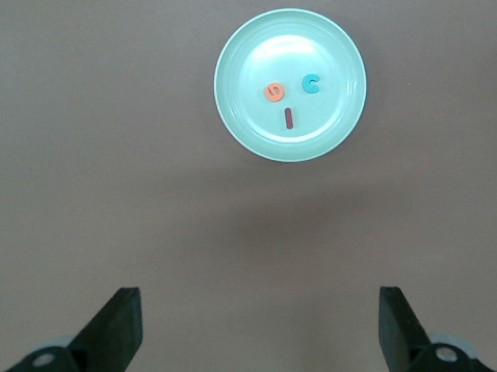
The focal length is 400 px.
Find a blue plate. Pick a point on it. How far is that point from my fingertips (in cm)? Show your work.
Where the fingertips would meet: pixel (261, 295), depth ≈ 16.4 cm
Blue plate: pixel (289, 74), depth ≈ 53.8 cm
Ahead = object depth - fingertip depth = 53.8 - 16.4 = 37.4 cm
Right of the fingertips ≈ 1.4 cm
Down from the fingertips ≈ -15.5 cm
Total distance = √(ahead² + right² + down²) = √(37.4² + 1.4² + (-15.5)²) = 40.5 cm
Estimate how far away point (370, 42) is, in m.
0.537
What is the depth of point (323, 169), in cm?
56.7
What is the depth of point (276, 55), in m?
0.533
